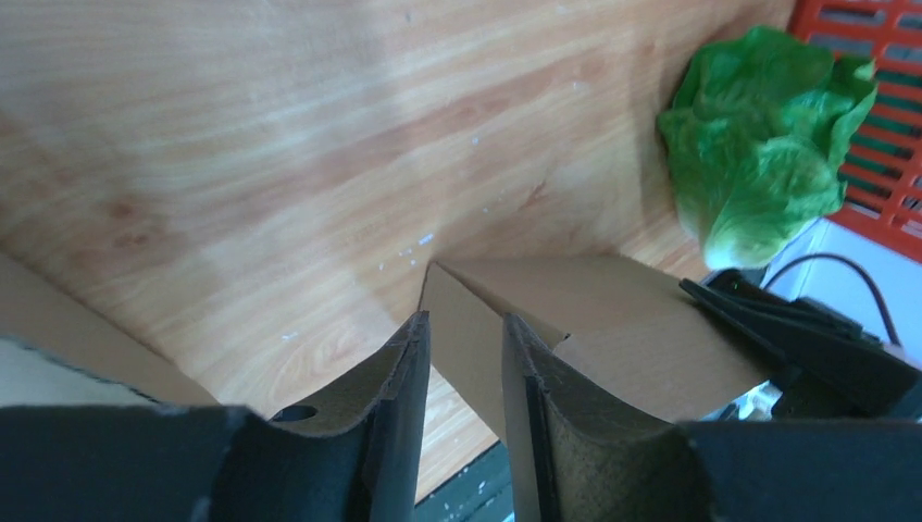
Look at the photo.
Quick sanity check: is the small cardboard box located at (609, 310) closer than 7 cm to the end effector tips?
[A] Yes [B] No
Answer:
B
